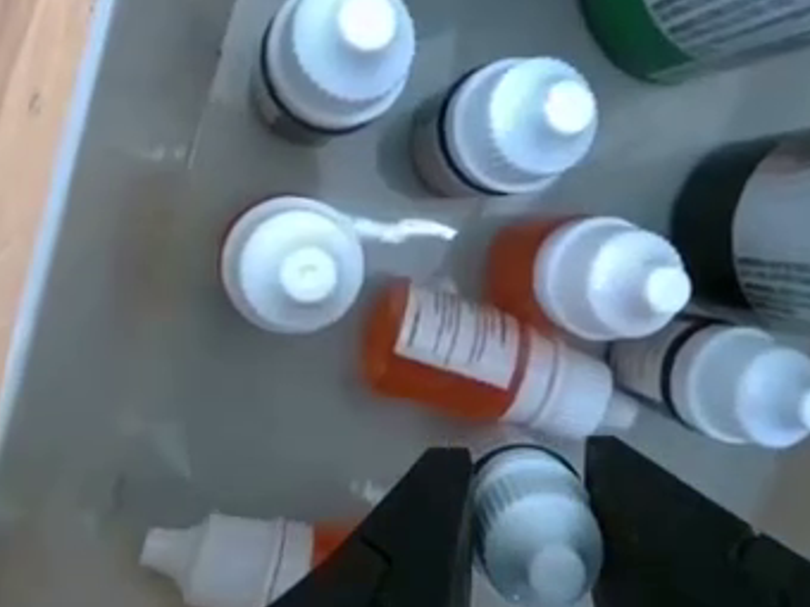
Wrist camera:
Any small capped bottle in view?
Yes
Find any food coloring. Give the pixel, then the depth in mm.
(x=508, y=355), 126 mm
Find an orange bottle. Give the pixel, then the depth in mm.
(x=460, y=355), 124 mm
